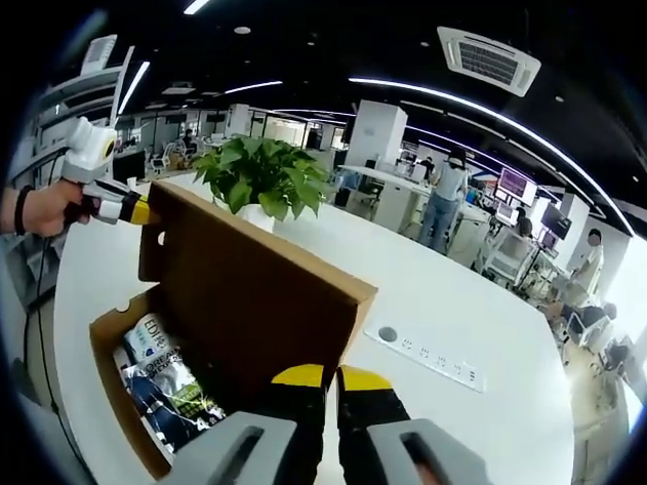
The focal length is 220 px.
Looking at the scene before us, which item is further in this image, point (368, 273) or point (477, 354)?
point (368, 273)

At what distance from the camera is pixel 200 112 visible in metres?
4.64

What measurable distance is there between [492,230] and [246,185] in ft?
10.50

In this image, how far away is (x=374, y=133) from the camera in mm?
4665

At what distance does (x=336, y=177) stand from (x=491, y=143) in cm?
449.7

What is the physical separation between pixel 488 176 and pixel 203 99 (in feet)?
27.82

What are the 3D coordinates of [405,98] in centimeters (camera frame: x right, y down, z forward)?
(181.9, -336.8, 392.3)

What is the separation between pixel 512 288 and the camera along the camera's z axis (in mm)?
1884

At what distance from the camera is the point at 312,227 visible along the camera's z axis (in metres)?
0.79

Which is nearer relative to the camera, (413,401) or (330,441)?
(330,441)

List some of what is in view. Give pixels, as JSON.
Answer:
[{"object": "cardboard shoe box", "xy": [117, 388]}]

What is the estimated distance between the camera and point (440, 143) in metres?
5.22

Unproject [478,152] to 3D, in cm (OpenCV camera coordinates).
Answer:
(435.2, -272.5, 463.6)

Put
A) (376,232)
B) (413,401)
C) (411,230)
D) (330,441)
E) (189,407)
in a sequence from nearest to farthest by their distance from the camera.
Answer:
(189,407), (330,441), (413,401), (376,232), (411,230)

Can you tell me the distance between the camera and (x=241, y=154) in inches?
16.39

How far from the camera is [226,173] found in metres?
0.48

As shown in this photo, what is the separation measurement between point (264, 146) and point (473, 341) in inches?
26.75

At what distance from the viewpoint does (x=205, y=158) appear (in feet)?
1.56
